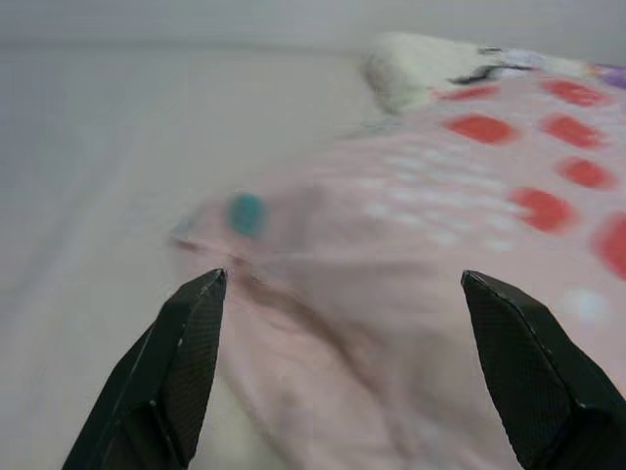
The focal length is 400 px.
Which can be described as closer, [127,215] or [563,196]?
[563,196]

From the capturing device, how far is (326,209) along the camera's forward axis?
1.042 ft

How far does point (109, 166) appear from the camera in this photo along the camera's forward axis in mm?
518

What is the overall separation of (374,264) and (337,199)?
0.211 ft

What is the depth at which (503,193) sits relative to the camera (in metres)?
0.309

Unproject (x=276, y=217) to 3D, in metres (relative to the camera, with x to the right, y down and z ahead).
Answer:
(-0.038, -0.009, 0.340)

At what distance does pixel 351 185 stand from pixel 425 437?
189 mm

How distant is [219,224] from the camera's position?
365 millimetres

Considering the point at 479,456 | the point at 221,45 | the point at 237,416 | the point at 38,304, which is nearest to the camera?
the point at 479,456

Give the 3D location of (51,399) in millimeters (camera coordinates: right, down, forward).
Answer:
(-221, 140, 315)

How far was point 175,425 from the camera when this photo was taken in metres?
0.071

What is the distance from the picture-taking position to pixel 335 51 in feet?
2.795

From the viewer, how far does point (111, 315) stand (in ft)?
1.198

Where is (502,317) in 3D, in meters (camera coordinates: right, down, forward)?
(0.041, 0.020, 0.090)

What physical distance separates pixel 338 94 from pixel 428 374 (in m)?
0.576

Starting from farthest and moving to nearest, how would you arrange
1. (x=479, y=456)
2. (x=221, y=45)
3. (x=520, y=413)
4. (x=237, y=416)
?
(x=221, y=45) > (x=237, y=416) > (x=479, y=456) > (x=520, y=413)

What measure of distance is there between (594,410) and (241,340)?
301 mm

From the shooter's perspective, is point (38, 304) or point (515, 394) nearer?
point (515, 394)

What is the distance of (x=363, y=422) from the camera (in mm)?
291

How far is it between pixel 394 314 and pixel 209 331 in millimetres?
196

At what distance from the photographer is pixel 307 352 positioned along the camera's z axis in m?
0.332

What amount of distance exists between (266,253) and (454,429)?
7.59 inches

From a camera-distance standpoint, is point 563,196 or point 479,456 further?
point 563,196
